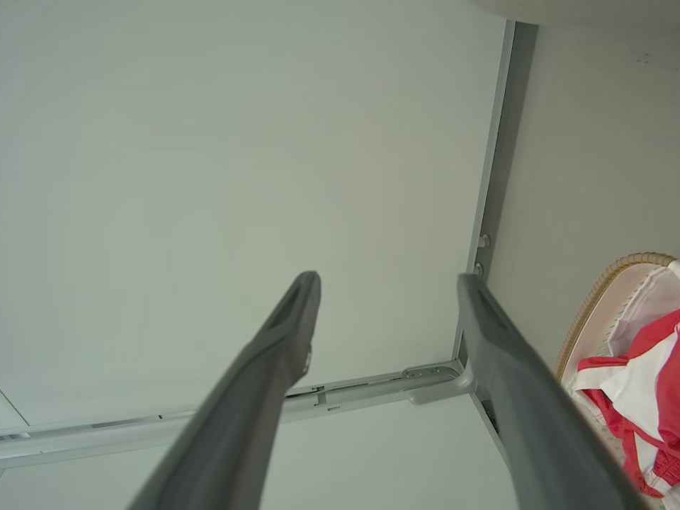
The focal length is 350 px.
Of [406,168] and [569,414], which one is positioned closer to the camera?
[569,414]

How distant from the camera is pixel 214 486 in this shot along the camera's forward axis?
2.27 inches

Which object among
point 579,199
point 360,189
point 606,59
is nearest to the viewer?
point 606,59

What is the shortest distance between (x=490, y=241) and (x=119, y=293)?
883 mm

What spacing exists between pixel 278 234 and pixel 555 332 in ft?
2.007

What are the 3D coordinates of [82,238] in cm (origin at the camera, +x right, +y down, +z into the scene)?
(-50.3, -3.3, 72.2)

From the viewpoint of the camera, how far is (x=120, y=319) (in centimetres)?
82.7

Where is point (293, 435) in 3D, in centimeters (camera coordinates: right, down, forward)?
(-10.9, 42.9, 84.0)

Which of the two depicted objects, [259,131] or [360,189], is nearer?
[259,131]

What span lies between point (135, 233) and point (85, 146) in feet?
0.581

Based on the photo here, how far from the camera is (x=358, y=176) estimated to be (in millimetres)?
722

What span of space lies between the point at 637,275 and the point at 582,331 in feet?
0.328

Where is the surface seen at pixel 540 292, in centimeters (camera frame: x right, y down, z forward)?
(42.3, 7.9, 69.4)

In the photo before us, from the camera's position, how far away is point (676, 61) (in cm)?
37.7

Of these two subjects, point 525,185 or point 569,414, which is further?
point 525,185

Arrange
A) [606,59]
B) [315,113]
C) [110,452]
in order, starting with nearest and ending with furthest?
[606,59]
[315,113]
[110,452]

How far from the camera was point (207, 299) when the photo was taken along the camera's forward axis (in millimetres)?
830

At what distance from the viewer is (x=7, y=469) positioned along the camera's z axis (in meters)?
0.800

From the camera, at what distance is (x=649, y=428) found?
33.0 cm

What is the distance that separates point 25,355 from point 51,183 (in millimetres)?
450

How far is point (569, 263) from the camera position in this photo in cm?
60.5

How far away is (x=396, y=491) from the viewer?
2.353 feet

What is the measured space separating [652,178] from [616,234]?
0.328 ft
